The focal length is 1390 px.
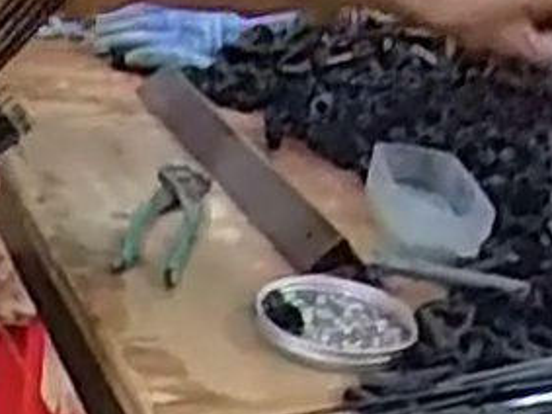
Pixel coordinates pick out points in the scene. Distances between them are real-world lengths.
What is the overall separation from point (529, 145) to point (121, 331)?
37.4cm

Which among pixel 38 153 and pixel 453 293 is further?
pixel 38 153

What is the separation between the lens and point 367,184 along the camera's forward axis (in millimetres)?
962

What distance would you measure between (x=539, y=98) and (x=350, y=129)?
0.472ft

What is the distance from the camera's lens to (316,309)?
78.6 centimetres

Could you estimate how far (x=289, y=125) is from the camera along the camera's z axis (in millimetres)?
1045

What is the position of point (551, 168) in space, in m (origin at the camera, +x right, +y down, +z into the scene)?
(0.187, -0.026, 0.966)

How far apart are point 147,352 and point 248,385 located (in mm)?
56

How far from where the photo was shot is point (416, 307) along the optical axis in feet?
2.628

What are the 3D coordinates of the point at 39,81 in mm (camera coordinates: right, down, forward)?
(-184, -98, 1073)

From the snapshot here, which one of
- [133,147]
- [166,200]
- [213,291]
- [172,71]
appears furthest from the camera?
[172,71]

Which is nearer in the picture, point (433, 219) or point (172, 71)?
point (433, 219)

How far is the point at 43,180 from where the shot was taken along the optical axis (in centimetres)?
88.8

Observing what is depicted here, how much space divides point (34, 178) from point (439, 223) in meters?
0.260

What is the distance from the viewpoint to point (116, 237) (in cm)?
82.6

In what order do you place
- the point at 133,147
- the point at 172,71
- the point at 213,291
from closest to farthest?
the point at 213,291 < the point at 133,147 < the point at 172,71

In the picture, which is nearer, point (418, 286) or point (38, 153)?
point (418, 286)

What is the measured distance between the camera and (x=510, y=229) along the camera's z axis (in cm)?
89.8

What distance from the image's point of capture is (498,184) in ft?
3.102

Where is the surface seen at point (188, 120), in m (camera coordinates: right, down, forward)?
(-0.065, -0.064, 1.018)

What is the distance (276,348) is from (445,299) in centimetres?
11.8

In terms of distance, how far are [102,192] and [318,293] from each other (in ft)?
0.598

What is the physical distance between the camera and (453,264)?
84.9cm
